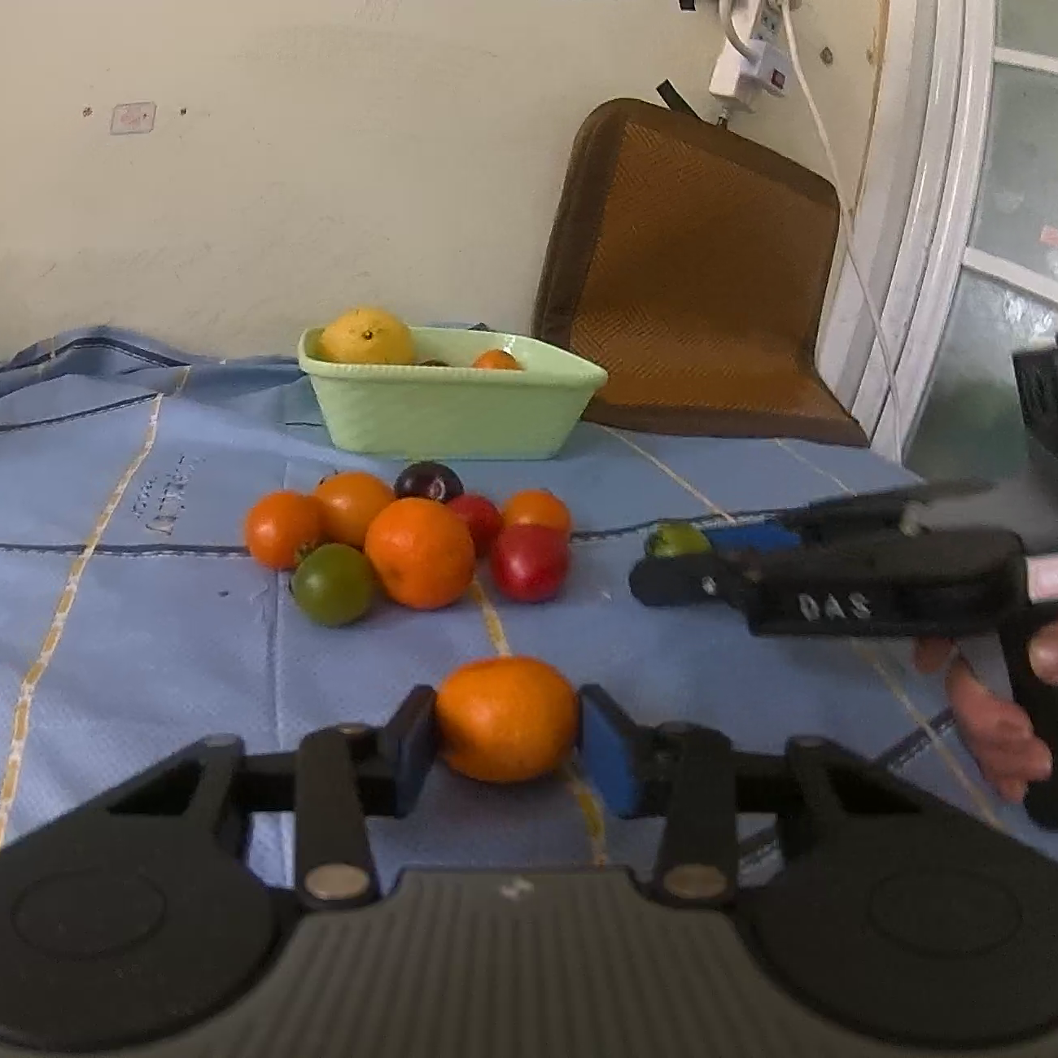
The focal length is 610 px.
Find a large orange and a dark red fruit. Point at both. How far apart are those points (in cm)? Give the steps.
Large orange: at (353, 497), depth ≈ 22.8 cm
Dark red fruit: at (530, 556), depth ≈ 21.3 cm
Gap in the image plane ≈ 7.1 cm
Depth gap = 22.8 - 21.3 = 1.5 cm
Total distance = sqrt(gap in the image plane^2 + depth gap^2) = sqrt(7.1^2 + 1.5^2) = 7.3 cm
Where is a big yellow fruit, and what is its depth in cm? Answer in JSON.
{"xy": [362, 336], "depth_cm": 36.1}
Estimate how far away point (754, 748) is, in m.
0.175
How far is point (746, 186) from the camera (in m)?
0.472
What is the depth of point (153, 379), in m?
0.361
